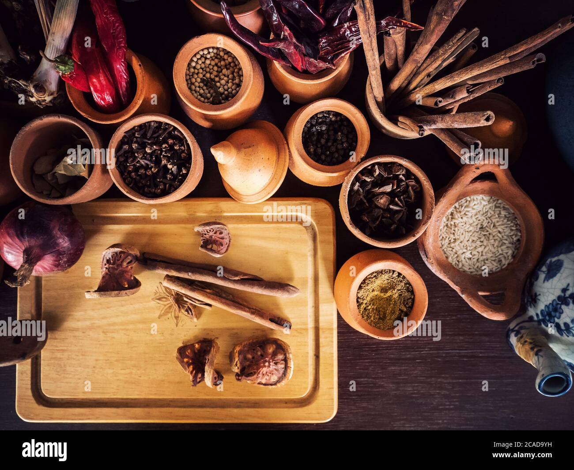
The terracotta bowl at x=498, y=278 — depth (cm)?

About 43.1 cm.

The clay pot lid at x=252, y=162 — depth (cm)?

About 39.5 cm.

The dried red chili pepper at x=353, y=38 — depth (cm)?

About 36.8 cm.

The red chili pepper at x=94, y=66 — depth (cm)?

About 39.5 cm.

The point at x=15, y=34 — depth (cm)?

About 42.0 cm.

